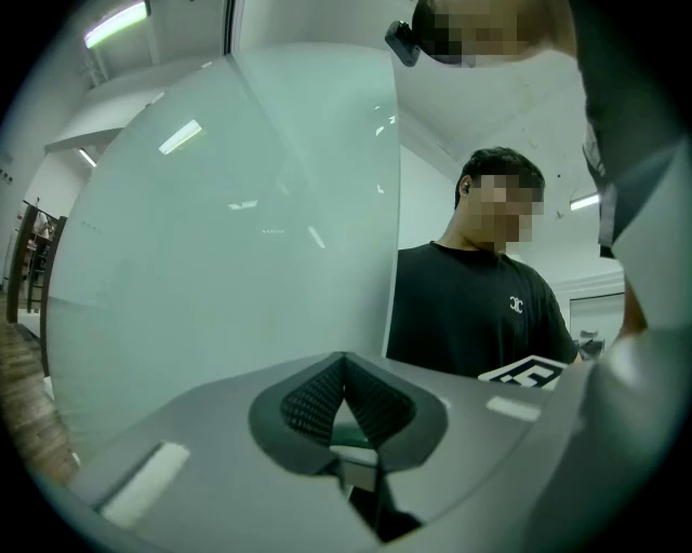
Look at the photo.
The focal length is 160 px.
Prompt: how far the spot at pixel (x=428, y=206) from the spot at pixel (x=440, y=194)
A. 40.4 cm B. 20.6 cm C. 10.5 cm
Response: B

Prompt: From the camera's point of view, is the spot at pixel (x=428, y=206) more than 200 cm away?
A. Yes B. No
Response: B

Prompt: Determine the additional camera distance of the spot at pixel (x=457, y=167) over the spot at pixel (x=440, y=194).
A. 45.4 cm B. 64.0 cm
Response: A

Prompt: So how far is the spot at pixel (x=421, y=163) from the spot at pixel (x=457, y=167)?
A. 41.2 cm B. 95.6 cm C. 62.8 cm D. 145.6 cm
Response: B

Prompt: Work out how far the spot at pixel (x=414, y=161) is from the camera's viewpoint.
A. 158.9 cm B. 89.1 cm C. 505.4 cm D. 283.3 cm
Response: B

Prompt: Give me the direct distance from the spot at pixel (x=433, y=228) to the spot at pixel (x=414, y=161).
A. 48.2 cm B. 82.2 cm C. 140.1 cm
Response: A

